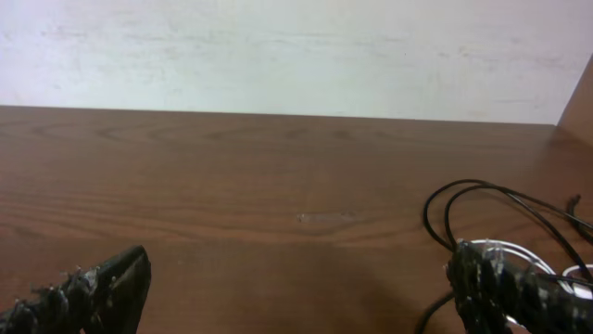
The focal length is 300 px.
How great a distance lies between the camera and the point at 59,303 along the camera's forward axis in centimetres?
6.2

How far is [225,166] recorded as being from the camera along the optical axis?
0.444m

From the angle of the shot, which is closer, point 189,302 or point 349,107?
point 189,302

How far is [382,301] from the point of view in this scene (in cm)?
26.7

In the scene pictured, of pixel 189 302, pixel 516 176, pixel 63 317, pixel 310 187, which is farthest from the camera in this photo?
pixel 516 176

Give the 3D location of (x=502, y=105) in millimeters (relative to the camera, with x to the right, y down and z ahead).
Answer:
(424, -123, 605)

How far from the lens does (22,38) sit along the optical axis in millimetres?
541

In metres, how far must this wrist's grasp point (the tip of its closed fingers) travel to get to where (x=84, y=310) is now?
0.054

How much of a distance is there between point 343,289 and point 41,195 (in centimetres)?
38.2

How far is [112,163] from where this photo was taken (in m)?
0.437

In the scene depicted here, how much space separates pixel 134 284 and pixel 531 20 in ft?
2.298

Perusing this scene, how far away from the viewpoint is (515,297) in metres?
0.068

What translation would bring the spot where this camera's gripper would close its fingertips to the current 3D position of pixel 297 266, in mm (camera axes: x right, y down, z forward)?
(4, 65, 201)

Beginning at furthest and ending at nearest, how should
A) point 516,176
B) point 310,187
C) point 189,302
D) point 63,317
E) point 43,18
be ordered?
point 43,18 > point 516,176 > point 310,187 > point 189,302 > point 63,317

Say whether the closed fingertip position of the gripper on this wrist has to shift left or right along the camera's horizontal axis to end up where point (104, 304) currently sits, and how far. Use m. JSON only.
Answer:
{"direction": "left", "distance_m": 0.047}

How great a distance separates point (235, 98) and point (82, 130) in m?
0.278

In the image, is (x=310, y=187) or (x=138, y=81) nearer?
(x=310, y=187)

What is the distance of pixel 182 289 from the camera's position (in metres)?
0.269

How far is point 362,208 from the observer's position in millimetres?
375

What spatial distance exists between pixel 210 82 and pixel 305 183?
1.006ft

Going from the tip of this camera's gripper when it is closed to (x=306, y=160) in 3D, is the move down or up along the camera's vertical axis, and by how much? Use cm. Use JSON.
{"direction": "up", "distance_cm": 4.4}

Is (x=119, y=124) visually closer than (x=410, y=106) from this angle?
Yes

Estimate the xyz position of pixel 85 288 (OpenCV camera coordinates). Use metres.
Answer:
(-0.047, 0.028, 0.068)

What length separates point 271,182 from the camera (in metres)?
0.415

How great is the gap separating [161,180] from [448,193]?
0.392 metres

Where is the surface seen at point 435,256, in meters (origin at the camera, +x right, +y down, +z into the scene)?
(0.148, 0.095, 0.313)

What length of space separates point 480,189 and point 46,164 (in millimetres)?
618
